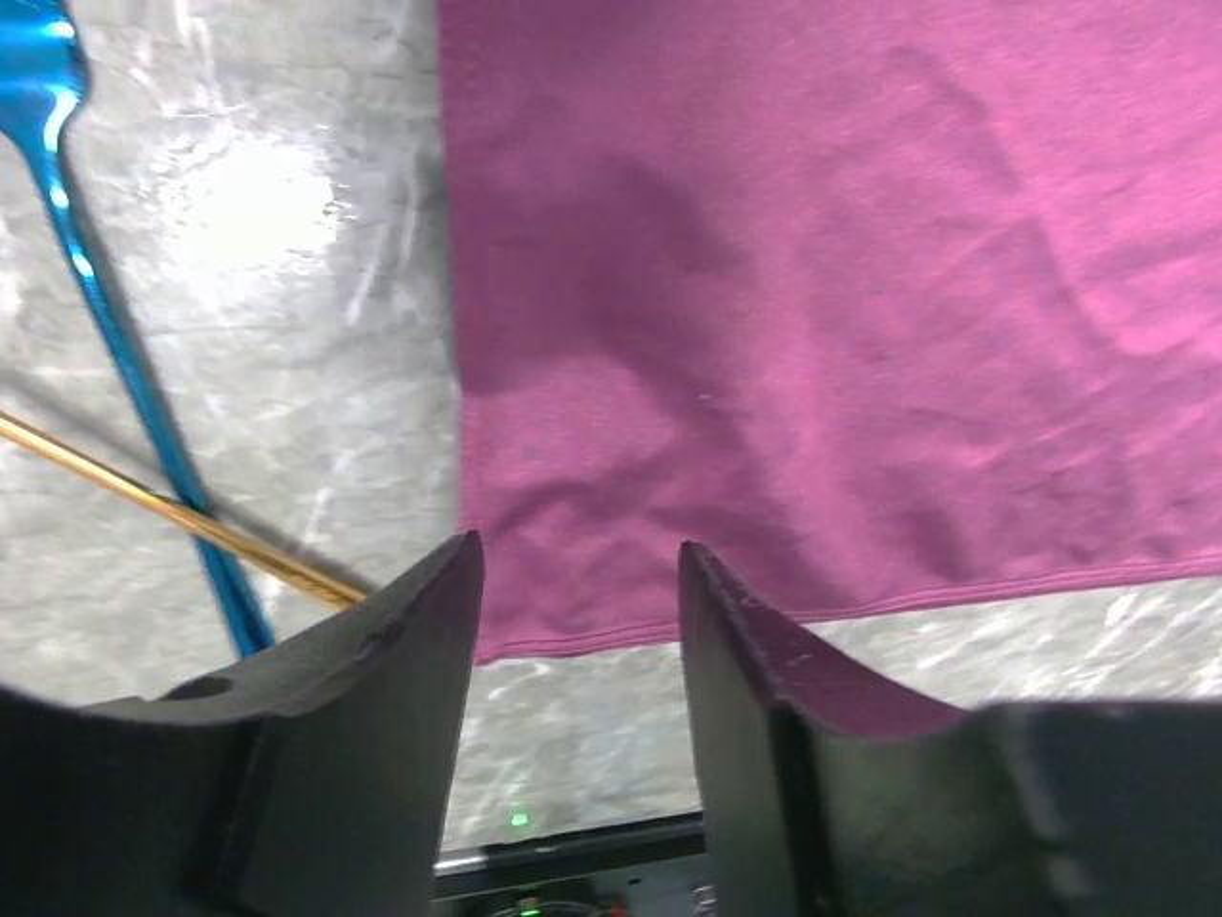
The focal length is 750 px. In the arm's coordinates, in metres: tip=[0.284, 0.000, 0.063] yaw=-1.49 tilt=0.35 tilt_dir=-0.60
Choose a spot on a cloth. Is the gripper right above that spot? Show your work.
Cloth: pixel (837, 287)
Where the gripper would land: (541, 411)
Error right in the image ≈ 0.077 m
Error up in the image ≈ 0.029 m
Image right, in the arm's axes = (cos(yaw), sin(yaw)) = (cos(-1.49), sin(-1.49)) = (0.081, -0.997)
Image up, in the arm's axes = (-sin(yaw), cos(yaw)) = (0.997, 0.081)
Move = error right · image right + error up · image up = 0.077 · (0.081, -0.997) + 0.029 · (0.997, 0.081) = (0.035, -0.074) m
Target = tip + move = (0.284, 0.000) + (0.035, -0.074) = (0.319, -0.074) m
Distance to move = √(0.035² + (-0.074)²) = 0.082 m
Lined up (within 0.02 m)? 0.082 ≥ 0.02, so no
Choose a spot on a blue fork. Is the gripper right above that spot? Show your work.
Blue fork: pixel (44, 75)
Where the gripper would land: (541, 411)
Error right in the image ≈ -0.083 m
Error up in the image ≈ 0.081 m
Image right, in the arm's axes = (cos(yaw), sin(yaw)) = (cos(-1.49), sin(-1.49)) = (0.081, -0.997)
Image up, in the arm's axes = (-sin(yaw), cos(yaw)) = (0.997, 0.081)
Move = error right · image right + error up · image up = -0.083 · (0.081, -0.997) + 0.081 · (0.997, 0.081) = (0.074, 0.089) m
Target = tip + move = (0.284, 0.000) + (0.074, 0.089) = (0.358, 0.089) m
Distance to move = √(0.074² + 0.089²) = 0.116 m
Lined up (within 0.02 m)? 0.116 ≥ 0.02, so no
